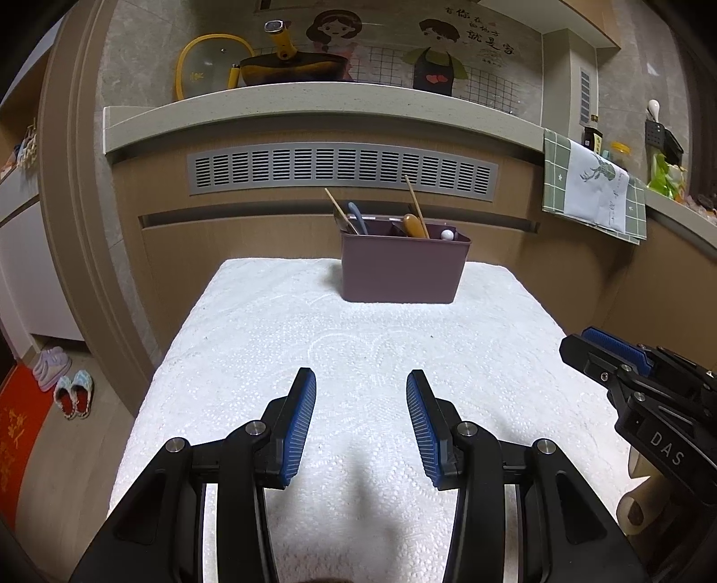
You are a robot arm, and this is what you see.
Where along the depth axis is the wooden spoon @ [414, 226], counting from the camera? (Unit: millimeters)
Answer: The z-distance from the camera to the wooden spoon @ [414, 226] is 384 mm.
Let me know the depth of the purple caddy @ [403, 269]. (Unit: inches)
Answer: The distance between the lens and the purple caddy @ [403, 269] is 15.1 in.
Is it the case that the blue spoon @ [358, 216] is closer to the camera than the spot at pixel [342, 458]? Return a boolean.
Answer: False
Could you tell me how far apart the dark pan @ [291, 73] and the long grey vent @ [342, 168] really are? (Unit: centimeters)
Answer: Measured point to point, the dark pan @ [291, 73] and the long grey vent @ [342, 168] are 35.2 cm apart.
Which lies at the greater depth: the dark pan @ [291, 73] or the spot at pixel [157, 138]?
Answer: Depth comparison of the dark pan @ [291, 73] and the spot at pixel [157, 138]: the farther is the dark pan @ [291, 73].
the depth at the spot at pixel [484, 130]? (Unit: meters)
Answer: The spot at pixel [484, 130] has a depth from the camera of 0.390 m.
